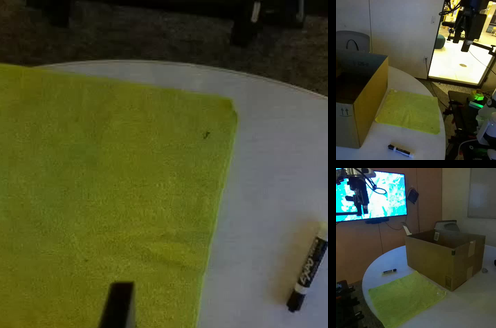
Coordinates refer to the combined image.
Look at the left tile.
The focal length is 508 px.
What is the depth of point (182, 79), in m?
0.58
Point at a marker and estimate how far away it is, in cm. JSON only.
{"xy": [310, 268], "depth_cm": 64.1}
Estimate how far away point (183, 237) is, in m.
0.64
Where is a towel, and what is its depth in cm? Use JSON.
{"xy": [91, 206], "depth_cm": 63.3}
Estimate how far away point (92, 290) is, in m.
0.67
